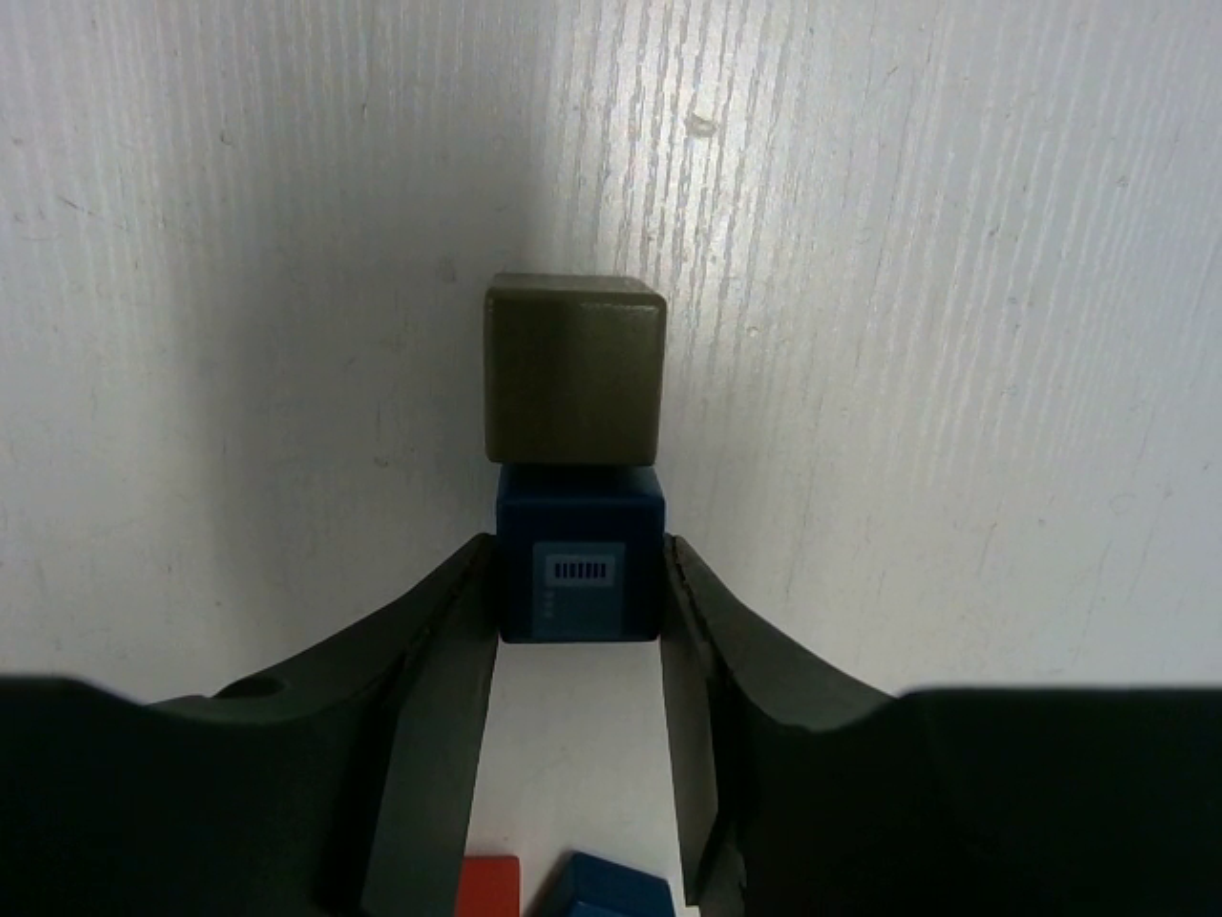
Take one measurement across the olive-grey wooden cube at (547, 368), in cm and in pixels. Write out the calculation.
Real size ≈ 2.9 cm
Edge pixels: (484, 367), (661, 372)
Apparent size = √((661 − 484)² + (372 − 367)²) = 177 px
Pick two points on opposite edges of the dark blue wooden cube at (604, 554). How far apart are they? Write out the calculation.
Real size ≈ 2.8 cm
Edge pixels: (501, 554), (661, 554)
Apparent size = 661 − 501 = 160 px
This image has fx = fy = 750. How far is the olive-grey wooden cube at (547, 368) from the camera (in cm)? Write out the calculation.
Distance from the camera = focal length × real size ÷ apparent size = 750 × 2.9 ÷ 177 = 12.3 cm
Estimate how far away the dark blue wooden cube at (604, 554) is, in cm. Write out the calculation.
Distance from the camera = focal length × real size ÷ apparent size = 750 × 2.8 ÷ 160 = 13.1 cm
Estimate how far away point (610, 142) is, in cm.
13.7
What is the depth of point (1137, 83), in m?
0.14
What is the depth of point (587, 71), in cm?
13.3
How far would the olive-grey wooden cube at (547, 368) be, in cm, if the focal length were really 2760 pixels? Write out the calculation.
Distance from the camera = focal length × real size ÷ apparent size = 2760 × 2.9 ÷ 177 = 45.2 cm
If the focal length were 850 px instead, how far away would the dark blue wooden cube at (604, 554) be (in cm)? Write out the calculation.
Distance from the camera = focal length × real size ÷ apparent size = 850 × 2.8 ÷ 160 = 14.9 cm
